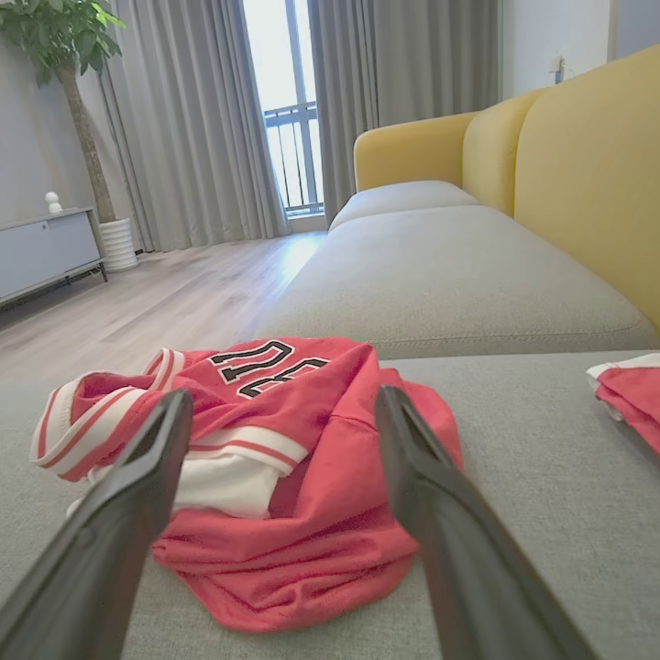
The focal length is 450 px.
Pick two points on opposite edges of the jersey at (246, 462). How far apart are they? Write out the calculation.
True size ≈ 18.2 cm
Edges: (161, 563), (351, 340)
Size in pixels = √((351 − 161)² + (563 − 340)²) = 293 px
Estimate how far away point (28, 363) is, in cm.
179.1
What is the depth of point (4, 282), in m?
2.285
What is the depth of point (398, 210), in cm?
156.3
